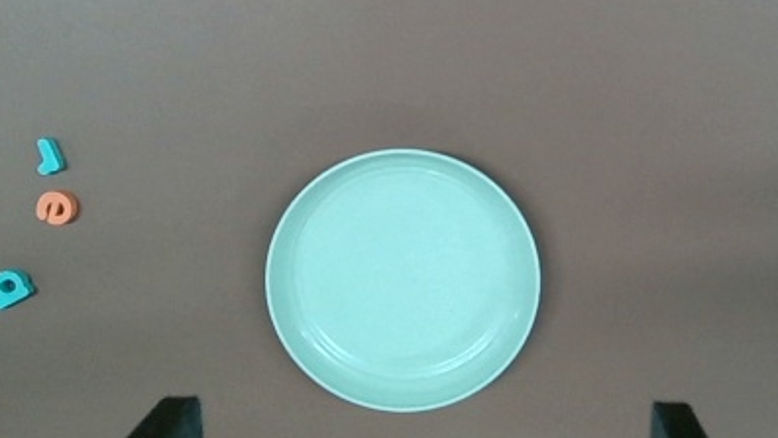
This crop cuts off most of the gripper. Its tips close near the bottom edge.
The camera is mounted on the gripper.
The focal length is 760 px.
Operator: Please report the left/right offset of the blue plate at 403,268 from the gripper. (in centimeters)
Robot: Left by 4.6 centimeters
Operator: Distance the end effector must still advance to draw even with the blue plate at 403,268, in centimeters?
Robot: Roughly 39.9 centimeters
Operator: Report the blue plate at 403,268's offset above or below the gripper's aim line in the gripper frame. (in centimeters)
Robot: Down by 8.1 centimeters
